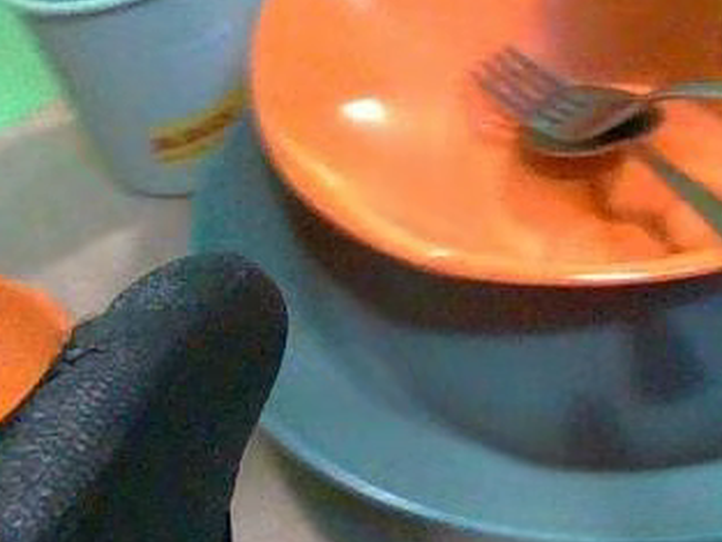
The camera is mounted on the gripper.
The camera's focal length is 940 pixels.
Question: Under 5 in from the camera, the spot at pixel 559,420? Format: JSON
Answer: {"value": false}

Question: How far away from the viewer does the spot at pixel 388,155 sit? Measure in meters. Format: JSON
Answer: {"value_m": 0.27}

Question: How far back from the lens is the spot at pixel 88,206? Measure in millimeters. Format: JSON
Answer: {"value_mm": 354}

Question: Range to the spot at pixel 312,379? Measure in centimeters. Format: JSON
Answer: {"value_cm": 23}

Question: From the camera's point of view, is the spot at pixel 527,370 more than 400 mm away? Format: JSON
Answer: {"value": false}

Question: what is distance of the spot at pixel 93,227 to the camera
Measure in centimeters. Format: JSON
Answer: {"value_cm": 34}

